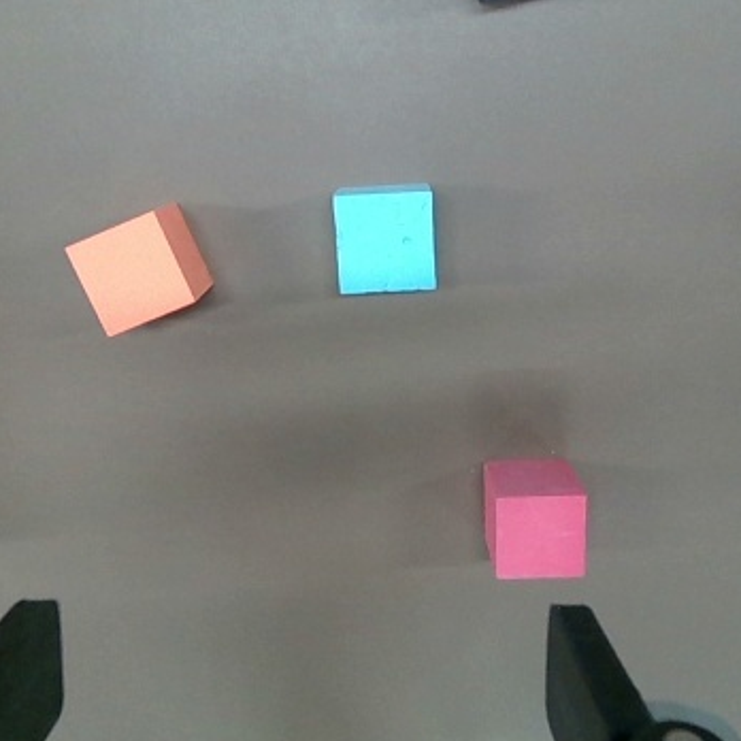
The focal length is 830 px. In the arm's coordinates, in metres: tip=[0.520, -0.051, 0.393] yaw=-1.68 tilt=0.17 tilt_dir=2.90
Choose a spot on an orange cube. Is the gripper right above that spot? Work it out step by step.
Orange cube: at (143, 269)
Where the gripper would land: (354, 273)
Offset right in the picture ≈ -0.126 m
Offset up in the picture ≈ 0.004 m
Picture right, in the arm's axes = (cos(yaw), sin(yaw)) = (cos(-1.68), sin(-1.68)) = (-0.109, -0.994)
Picture up, in the arm's axes = (-sin(yaw), cos(yaw)) = (0.994, -0.109)
Move = offset right × picture right + offset up × picture up = -0.126 × (-0.109, -0.994) + 0.004 × (0.994, -0.109) = (0.018, 0.125) m
Goal = tip + move = (0.520, -0.051) + (0.018, 0.125) = (0.538, 0.074) m
Distance to move = √(0.018² + 0.125²) = 0.126 m
Lined up (within 0.02 m)? 0.126 ≥ 0.02, so no
